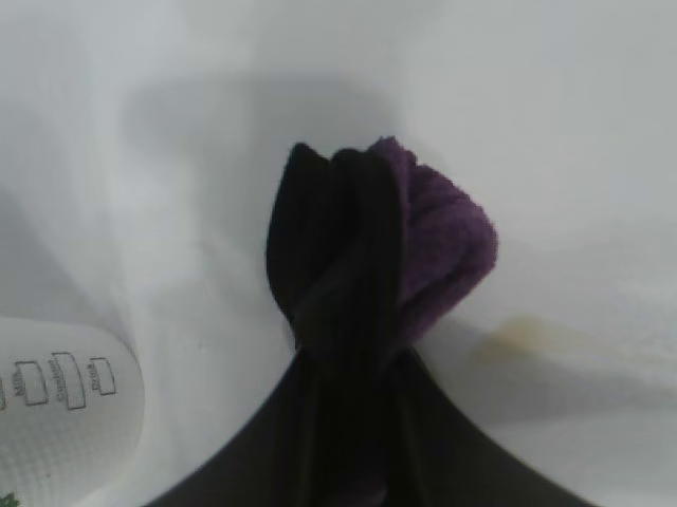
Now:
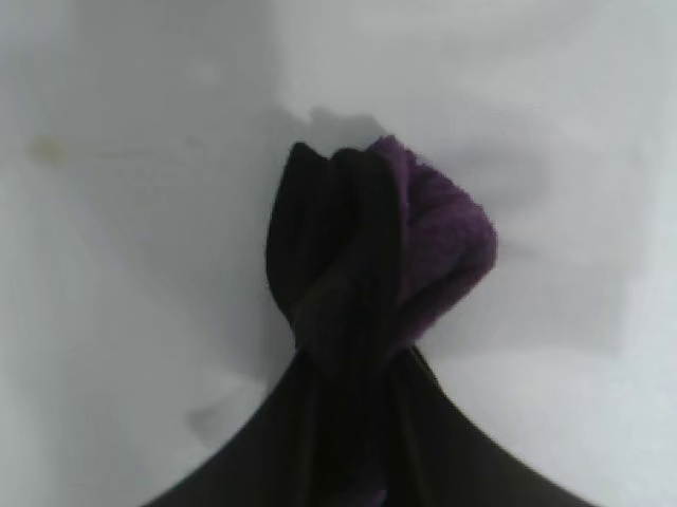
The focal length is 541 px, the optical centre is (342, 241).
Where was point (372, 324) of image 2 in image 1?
moved
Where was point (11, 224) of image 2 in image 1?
hidden
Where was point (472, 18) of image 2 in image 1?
out of view
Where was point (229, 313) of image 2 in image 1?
out of view
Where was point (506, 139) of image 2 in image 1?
out of view
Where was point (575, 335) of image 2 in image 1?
out of view
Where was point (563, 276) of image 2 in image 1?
out of view
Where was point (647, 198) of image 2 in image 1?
out of view
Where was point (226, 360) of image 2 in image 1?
out of view
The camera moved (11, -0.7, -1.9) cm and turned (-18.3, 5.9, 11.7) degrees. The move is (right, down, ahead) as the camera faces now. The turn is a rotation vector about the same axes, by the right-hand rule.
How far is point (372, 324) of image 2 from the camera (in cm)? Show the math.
Same point in image 1: it moved, so can't triangulate
Depth ~ 10.1 cm
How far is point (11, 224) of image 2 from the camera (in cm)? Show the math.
Same point in image 1: hidden, so can't triangulate
Depth ~ 17.4 cm
